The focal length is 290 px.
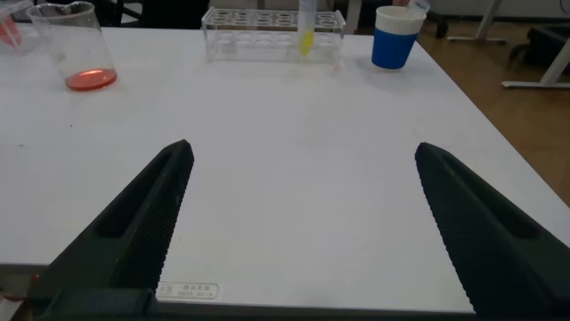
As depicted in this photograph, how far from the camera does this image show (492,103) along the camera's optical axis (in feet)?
6.117

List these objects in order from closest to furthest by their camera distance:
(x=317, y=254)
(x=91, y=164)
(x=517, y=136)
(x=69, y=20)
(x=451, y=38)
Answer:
1. (x=317, y=254)
2. (x=91, y=164)
3. (x=69, y=20)
4. (x=517, y=136)
5. (x=451, y=38)

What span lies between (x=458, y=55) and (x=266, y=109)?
2.651m

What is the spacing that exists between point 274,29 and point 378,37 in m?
0.181

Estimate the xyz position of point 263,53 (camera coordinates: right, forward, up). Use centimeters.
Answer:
(-3.6, 52.7, 20.0)

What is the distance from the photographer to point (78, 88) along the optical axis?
0.429m

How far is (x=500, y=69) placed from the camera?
2.253m

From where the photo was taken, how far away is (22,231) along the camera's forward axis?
0.837 ft

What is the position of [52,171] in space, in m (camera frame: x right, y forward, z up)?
(-0.250, 0.311, -0.009)

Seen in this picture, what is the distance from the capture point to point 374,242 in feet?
0.849

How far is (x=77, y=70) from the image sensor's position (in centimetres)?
41.0

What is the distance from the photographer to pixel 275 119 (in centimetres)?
39.6

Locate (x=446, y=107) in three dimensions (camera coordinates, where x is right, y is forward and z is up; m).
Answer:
(0.242, 0.424, 0.083)

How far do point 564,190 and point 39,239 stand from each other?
1.834 m

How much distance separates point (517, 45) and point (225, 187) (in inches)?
134.97

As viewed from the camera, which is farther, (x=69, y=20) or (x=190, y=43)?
(x=190, y=43)

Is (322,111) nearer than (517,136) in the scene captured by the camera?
Yes

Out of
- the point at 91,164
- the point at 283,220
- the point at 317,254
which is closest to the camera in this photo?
the point at 317,254

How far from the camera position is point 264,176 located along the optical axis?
1.038 feet

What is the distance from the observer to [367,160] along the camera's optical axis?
0.339 metres

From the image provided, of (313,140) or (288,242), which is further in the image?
(313,140)

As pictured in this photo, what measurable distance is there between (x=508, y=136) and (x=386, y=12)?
61.98 inches

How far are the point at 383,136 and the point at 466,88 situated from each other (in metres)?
2.065
